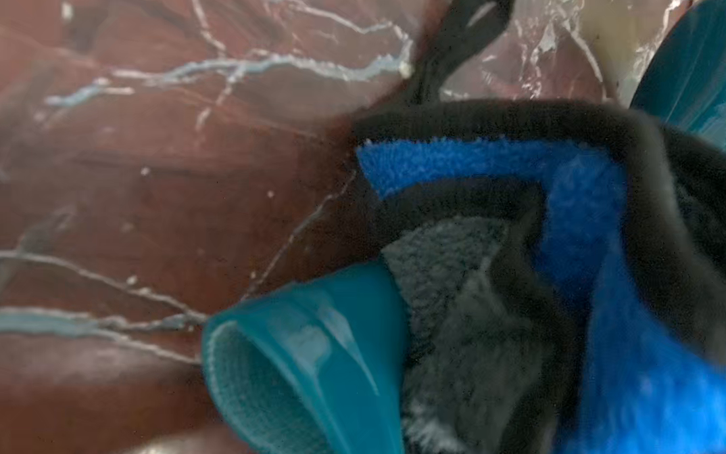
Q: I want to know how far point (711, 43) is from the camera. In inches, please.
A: 8.8
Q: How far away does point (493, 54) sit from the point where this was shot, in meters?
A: 0.168
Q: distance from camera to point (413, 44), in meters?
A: 0.140
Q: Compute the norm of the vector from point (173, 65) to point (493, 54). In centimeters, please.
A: 11.5
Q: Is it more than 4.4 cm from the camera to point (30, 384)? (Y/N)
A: Y
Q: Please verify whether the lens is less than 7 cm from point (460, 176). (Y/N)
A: N
